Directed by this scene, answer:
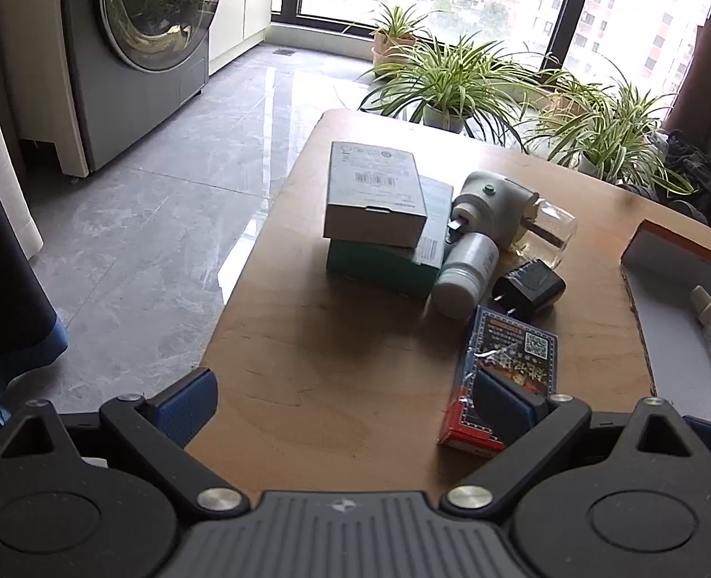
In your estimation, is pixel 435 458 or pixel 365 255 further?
pixel 365 255

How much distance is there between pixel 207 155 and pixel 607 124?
1.177 metres

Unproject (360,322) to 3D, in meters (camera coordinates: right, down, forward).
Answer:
(0.003, 0.020, 0.251)

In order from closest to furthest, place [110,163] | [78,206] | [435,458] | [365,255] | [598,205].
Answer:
1. [435,458]
2. [365,255]
3. [598,205]
4. [78,206]
5. [110,163]

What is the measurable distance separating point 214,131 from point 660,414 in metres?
1.196

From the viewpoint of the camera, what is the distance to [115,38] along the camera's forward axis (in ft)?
2.186

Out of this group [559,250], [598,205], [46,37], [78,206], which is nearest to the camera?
[559,250]

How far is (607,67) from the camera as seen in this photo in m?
1.459

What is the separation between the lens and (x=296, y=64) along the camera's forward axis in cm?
151.3

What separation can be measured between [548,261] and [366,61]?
165.8 centimetres

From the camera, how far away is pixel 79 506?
5.1 cm

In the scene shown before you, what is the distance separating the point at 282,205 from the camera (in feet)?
1.023

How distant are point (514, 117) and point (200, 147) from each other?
0.934m

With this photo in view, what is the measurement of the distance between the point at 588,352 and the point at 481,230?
0.115 m

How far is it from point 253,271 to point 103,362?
0.478 m

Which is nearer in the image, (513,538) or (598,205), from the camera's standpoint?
(513,538)

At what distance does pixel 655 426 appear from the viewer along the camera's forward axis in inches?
2.92

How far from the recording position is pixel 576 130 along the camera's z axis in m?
1.019

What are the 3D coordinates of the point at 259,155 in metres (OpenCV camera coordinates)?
(-0.245, -0.339, 1.030)

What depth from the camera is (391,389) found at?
0.224 m

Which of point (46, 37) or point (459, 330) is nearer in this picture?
point (459, 330)

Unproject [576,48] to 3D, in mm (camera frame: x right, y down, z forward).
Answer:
(979, -1044, 1469)

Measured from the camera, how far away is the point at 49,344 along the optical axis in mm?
513
